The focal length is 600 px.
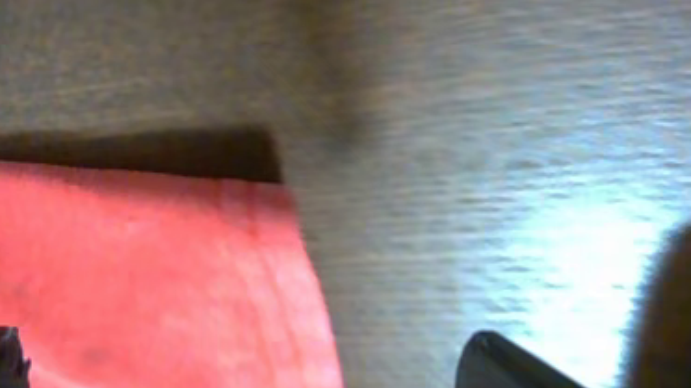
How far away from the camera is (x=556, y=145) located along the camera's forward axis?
0.13m

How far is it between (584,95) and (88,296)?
0.12 m

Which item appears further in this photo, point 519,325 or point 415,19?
point 519,325

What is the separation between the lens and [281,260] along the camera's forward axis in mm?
137

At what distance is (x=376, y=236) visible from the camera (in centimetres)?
13.6

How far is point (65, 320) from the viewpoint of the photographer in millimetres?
142

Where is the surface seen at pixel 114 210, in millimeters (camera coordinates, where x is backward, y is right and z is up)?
(-132, -53, -4)

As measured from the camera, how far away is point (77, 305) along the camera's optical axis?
141mm

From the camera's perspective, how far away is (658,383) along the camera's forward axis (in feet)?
0.49

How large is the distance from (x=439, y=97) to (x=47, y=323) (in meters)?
0.11

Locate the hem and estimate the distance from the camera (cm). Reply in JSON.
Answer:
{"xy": [266, 309], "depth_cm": 14.3}

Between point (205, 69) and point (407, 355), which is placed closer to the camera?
point (205, 69)

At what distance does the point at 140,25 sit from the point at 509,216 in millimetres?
86

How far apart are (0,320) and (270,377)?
6.8 cm

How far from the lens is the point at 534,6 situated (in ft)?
0.38

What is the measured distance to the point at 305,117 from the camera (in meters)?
0.12

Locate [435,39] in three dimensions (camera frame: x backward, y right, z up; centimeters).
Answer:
(-11.7, 1.7, 3.0)
